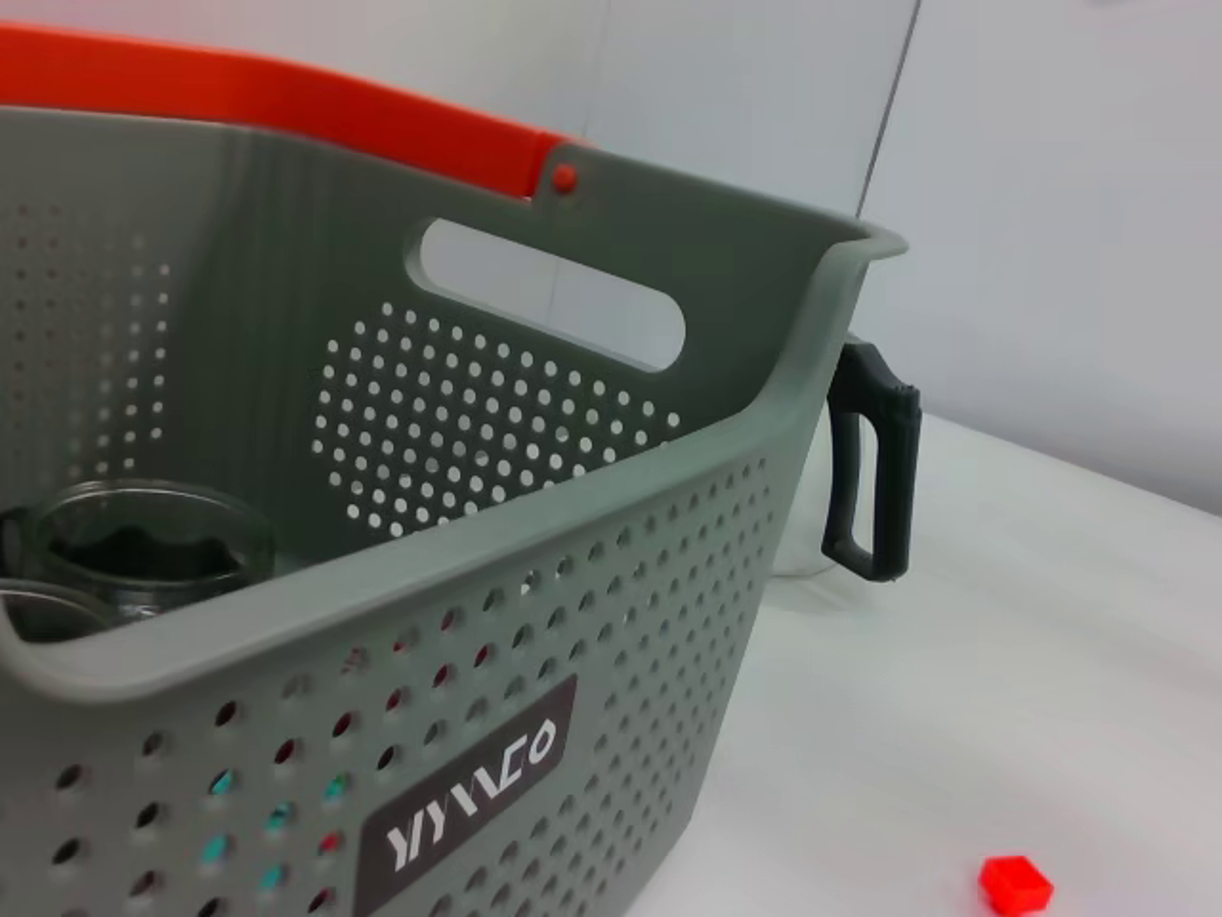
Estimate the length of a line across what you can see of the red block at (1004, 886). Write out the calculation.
True size ≈ 2.2 cm
Edges: (978, 886), (1053, 886)
Size in pixels = 1053 - 978 = 75 px
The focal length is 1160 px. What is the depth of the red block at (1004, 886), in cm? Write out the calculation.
Distance from the camera = focal length · true size / size in pixels = 1160 · 2.2 / 75 = 34.0 cm
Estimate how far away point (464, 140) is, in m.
0.40
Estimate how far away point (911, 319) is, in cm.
91.5
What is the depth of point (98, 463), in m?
0.41
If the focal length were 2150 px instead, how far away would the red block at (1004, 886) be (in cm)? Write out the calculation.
Distance from the camera = focal length · true size / size in pixels = 2150 · 2.2 / 75 = 63.1 cm
